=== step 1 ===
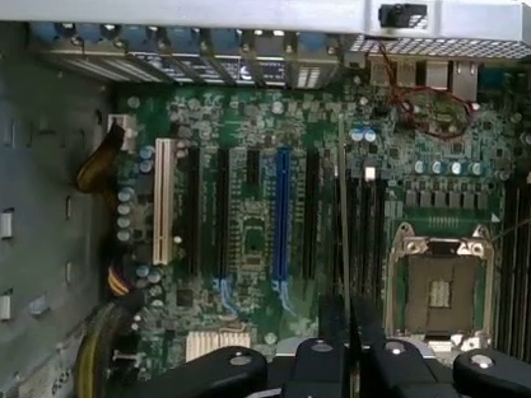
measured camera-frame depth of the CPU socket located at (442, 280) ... 0.357 m.
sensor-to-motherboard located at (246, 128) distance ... 0.355 m.
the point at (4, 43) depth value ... 0.227 m.
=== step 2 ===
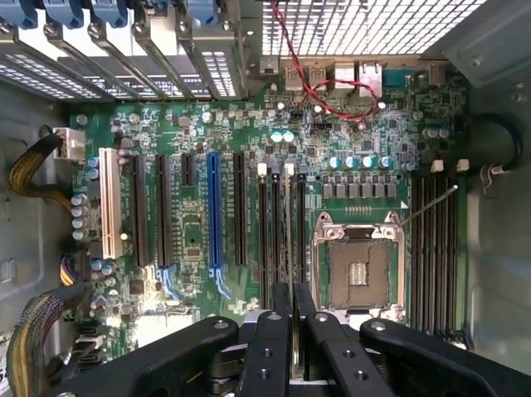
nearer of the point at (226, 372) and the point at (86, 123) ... The point at (226, 372).
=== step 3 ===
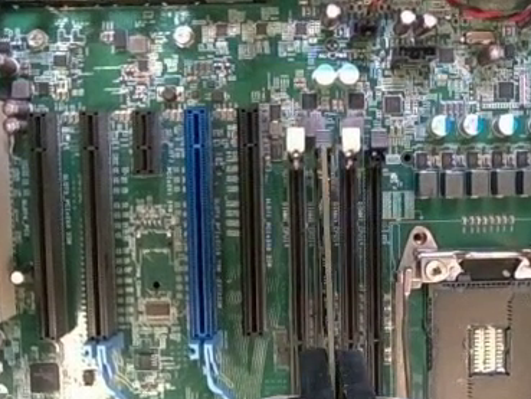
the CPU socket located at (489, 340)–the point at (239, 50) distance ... 0.156 m.
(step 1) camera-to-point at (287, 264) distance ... 0.362 m.
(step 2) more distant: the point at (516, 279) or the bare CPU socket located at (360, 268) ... The bare CPU socket located at (360, 268).
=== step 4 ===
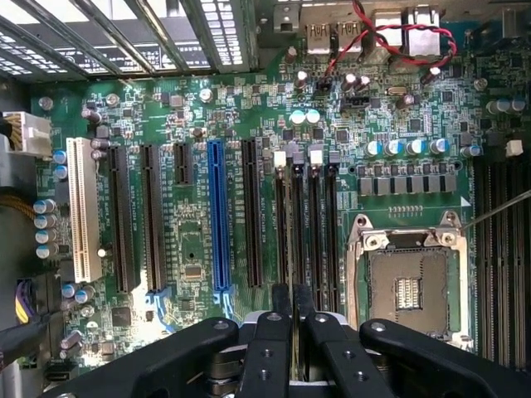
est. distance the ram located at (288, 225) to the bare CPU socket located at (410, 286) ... 0.087 m.
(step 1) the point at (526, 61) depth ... 0.313 m.
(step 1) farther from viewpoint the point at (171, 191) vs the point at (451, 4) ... The point at (171, 191).
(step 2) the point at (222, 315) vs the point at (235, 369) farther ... The point at (222, 315).
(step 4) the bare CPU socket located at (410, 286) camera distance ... 0.206 m.
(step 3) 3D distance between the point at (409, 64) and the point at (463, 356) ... 0.121 m.
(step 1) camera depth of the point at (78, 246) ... 0.322 m.
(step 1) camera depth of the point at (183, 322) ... 0.370 m.
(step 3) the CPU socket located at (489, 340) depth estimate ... 0.228 m.
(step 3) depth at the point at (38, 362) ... 0.236 m.
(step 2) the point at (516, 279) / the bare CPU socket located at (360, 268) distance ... 0.106 m.
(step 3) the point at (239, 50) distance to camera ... 0.229 m.
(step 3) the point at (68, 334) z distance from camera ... 0.235 m.
